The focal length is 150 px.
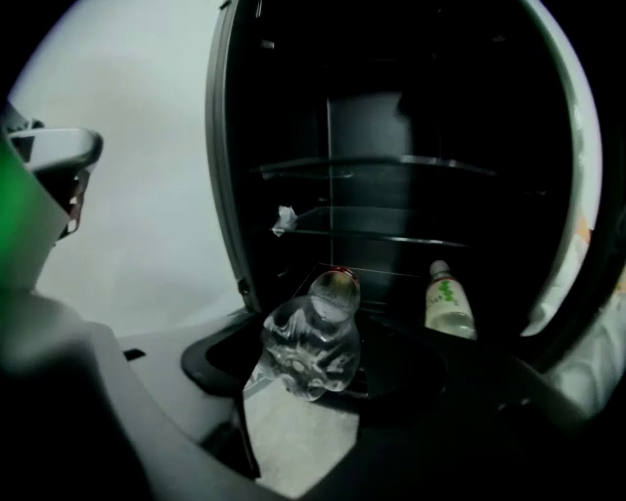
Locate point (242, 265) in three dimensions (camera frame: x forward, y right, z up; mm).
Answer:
(171, -87, -25)

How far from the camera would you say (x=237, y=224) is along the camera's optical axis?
15.0 cm

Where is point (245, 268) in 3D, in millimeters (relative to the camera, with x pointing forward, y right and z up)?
(171, -83, -28)

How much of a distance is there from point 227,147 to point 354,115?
349mm

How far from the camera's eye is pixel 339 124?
31.5 centimetres

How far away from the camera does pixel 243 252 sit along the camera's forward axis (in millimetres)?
163

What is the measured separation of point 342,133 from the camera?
32.2 centimetres

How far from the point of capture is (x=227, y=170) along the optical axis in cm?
12.8

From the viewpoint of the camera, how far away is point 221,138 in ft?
0.375

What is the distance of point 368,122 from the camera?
295 millimetres

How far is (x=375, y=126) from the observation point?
0.294 meters

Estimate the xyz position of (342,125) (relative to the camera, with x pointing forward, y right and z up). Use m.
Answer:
(0.315, 0.077, 0.308)

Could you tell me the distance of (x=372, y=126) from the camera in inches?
11.66
